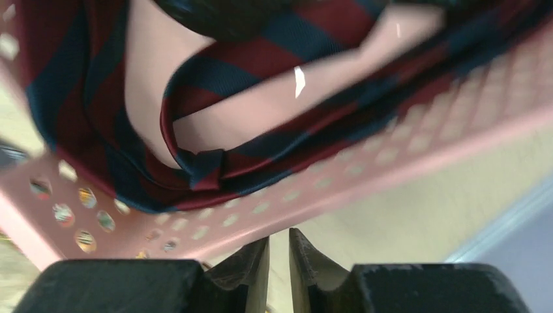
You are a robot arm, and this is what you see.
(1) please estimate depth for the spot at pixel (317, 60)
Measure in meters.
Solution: Roughly 0.171 meters from the viewpoint.
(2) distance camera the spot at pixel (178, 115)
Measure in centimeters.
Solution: I'd say 18.3 centimeters.
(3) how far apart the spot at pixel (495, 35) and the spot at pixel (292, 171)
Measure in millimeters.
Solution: My estimate is 139 millimeters.
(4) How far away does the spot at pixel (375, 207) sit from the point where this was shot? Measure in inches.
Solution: Roughly 8.3 inches from the viewpoint.
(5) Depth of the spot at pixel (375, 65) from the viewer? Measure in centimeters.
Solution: Maybe 17.4 centimeters.
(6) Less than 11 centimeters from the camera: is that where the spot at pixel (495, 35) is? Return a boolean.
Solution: false
